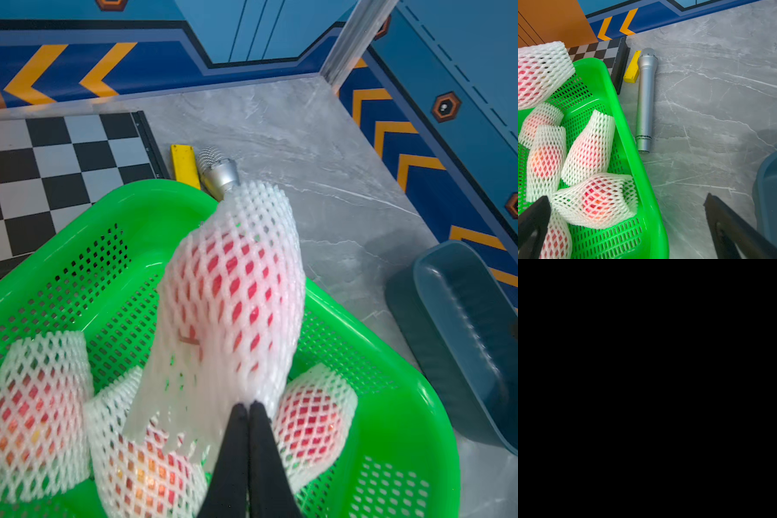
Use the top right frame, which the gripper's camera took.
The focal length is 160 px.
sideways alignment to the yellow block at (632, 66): right: 7 mm
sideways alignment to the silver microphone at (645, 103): right: 32 mm
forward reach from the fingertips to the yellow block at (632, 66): 348 mm
